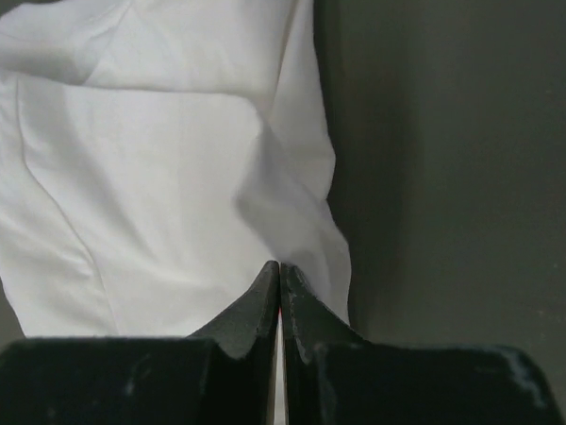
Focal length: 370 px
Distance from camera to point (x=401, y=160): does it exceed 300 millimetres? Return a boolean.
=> false
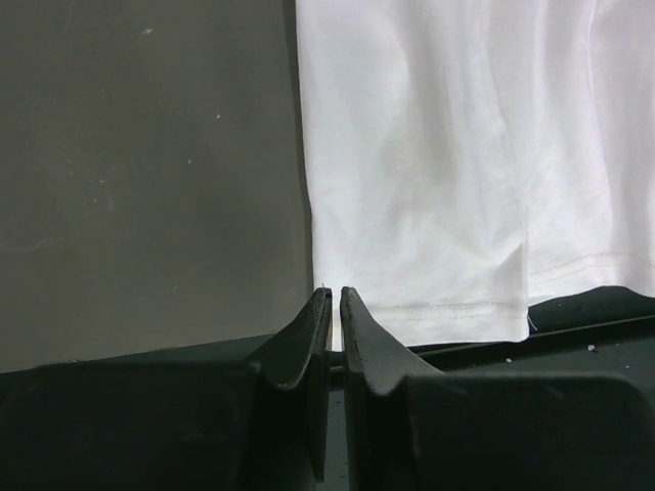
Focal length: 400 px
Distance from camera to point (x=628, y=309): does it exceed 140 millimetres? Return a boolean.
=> true
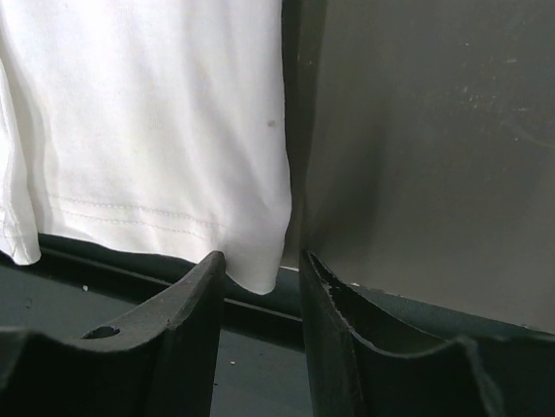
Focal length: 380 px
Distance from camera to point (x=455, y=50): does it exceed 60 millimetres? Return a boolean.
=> true
